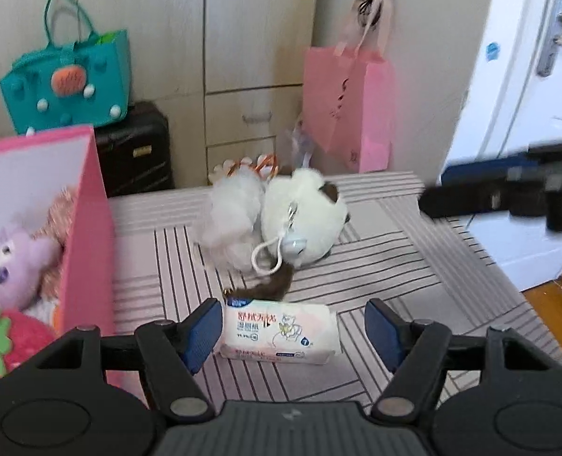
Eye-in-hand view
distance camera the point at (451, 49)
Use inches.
20.9 in.
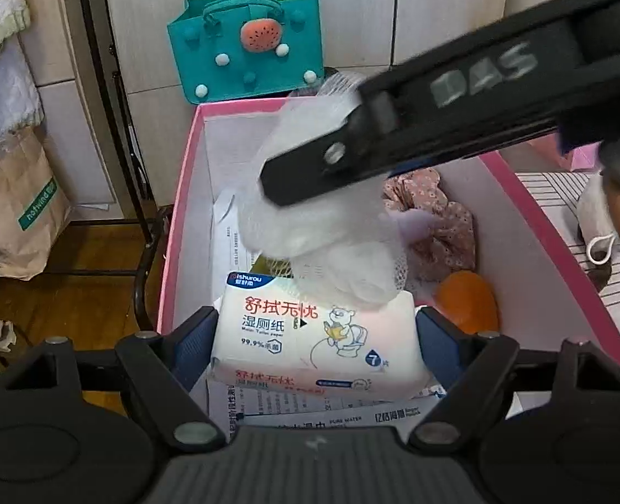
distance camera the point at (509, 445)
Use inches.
2.2 in.
